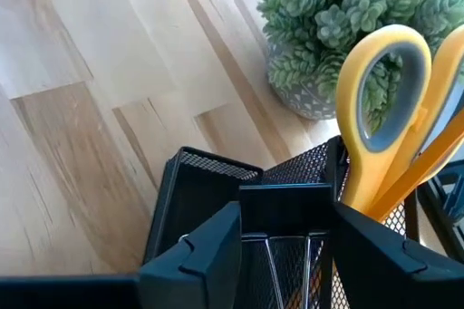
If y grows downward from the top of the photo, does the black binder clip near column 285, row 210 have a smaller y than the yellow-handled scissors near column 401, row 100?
no
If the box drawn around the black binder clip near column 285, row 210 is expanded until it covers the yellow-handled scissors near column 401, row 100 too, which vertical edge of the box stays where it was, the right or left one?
left
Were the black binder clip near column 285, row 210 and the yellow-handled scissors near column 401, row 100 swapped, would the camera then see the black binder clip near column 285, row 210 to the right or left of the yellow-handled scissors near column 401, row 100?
right
